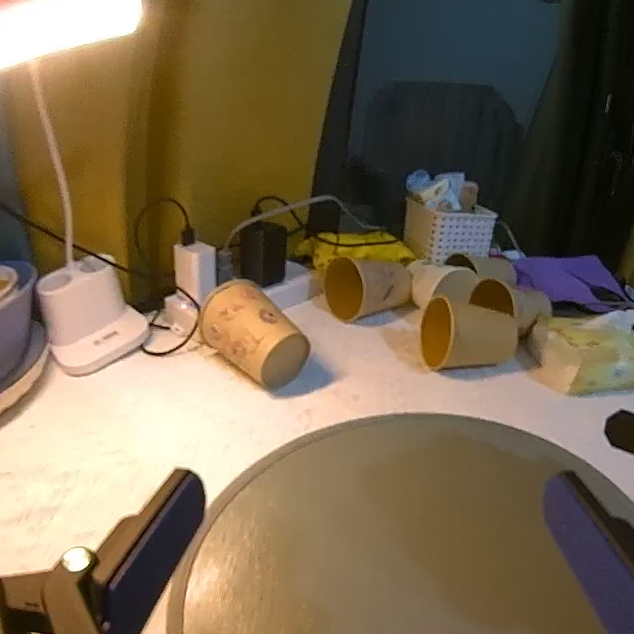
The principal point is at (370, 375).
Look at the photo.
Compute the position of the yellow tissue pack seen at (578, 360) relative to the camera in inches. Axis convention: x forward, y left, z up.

(13.9, -7.8, 0.0)

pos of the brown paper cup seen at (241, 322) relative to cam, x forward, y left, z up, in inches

(12.6, 4.2, 1.2)

